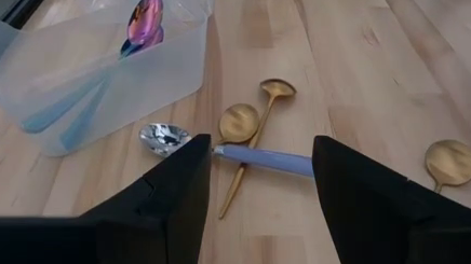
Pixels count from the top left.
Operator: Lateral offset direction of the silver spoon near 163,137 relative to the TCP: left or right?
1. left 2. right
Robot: 1
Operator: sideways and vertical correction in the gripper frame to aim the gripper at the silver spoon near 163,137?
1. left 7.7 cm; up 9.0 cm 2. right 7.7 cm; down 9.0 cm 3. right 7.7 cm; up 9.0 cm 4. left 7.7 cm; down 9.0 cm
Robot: 4
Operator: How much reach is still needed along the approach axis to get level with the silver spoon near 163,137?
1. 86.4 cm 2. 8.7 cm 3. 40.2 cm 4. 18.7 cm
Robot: 4
